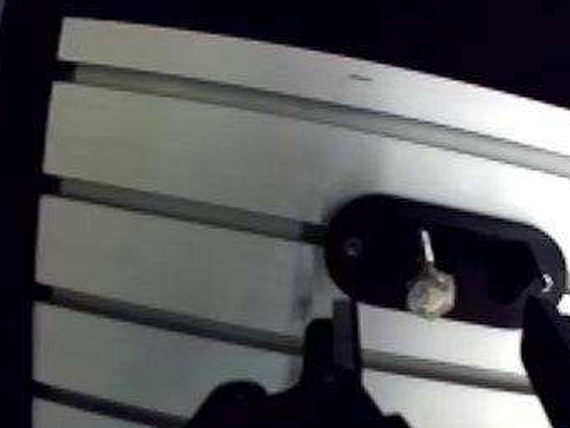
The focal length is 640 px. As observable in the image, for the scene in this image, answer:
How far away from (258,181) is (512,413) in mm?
156

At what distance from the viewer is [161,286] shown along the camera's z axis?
10.77 inches

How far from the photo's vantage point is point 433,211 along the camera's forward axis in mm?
254

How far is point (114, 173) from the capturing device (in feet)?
0.877

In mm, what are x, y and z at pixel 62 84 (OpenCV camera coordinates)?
(-97, -57, 263)

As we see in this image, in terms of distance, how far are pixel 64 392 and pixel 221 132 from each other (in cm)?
14.8

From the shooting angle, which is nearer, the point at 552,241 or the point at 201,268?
the point at 552,241

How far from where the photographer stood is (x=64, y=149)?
267 millimetres

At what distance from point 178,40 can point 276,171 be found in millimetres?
69

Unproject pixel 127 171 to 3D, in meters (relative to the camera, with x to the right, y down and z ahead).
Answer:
(-0.067, -0.018, 0.267)

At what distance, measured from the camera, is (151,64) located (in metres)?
0.260

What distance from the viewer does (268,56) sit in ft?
0.840

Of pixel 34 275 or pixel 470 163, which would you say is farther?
pixel 34 275

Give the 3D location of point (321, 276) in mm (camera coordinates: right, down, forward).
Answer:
(15, 26, 268)

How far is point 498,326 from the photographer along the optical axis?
0.838 ft

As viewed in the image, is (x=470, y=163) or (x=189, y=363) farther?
(x=189, y=363)

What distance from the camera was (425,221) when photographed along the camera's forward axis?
25.4cm

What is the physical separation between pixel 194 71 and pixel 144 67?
22 mm

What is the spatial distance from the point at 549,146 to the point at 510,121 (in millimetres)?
20

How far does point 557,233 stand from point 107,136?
0.197 metres

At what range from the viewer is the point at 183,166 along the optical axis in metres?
0.265
